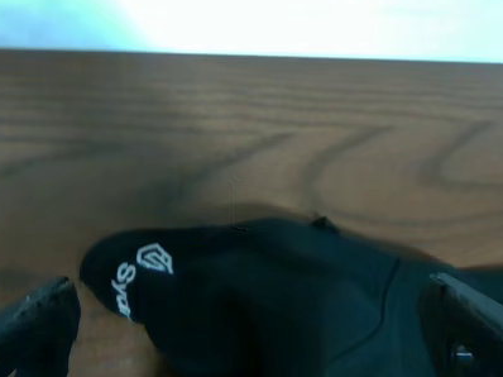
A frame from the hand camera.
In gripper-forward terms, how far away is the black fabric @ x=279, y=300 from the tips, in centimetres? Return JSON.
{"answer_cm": 7}
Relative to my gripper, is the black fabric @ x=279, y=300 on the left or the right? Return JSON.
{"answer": "right"}
